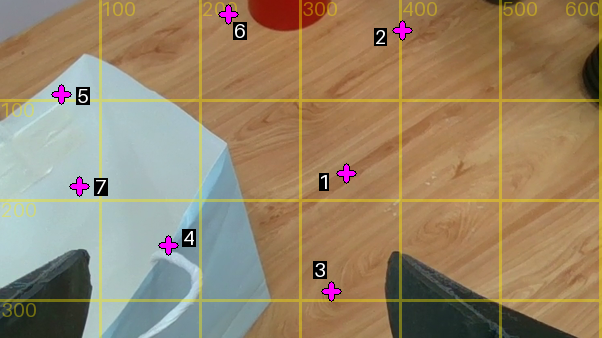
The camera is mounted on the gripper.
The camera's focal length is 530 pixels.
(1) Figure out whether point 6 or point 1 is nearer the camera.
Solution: Point 1.
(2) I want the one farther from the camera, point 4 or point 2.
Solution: Point 2.
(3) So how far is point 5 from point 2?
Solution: 46.3 cm.
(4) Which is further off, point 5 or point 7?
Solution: Point 7.
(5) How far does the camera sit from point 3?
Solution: 49.4 cm.
